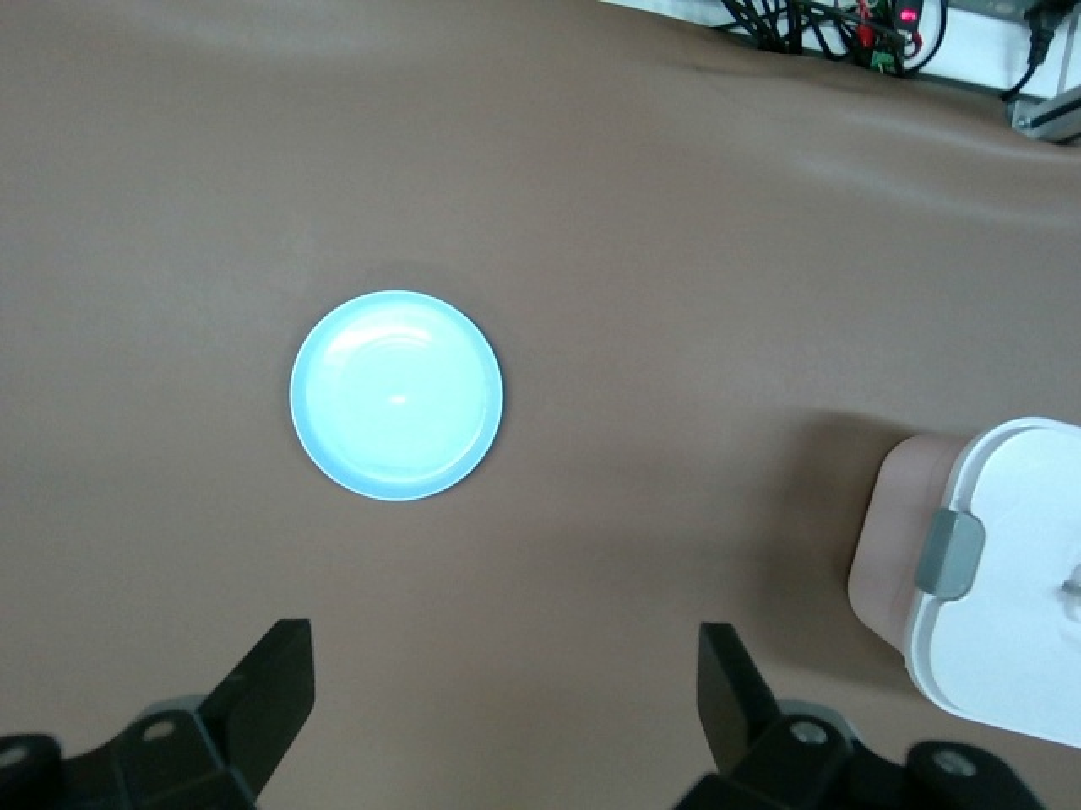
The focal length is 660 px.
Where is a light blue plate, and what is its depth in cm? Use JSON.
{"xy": [396, 387], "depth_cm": 58.6}
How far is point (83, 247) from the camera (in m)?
0.563
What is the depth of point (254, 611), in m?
0.591
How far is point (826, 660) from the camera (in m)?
0.646
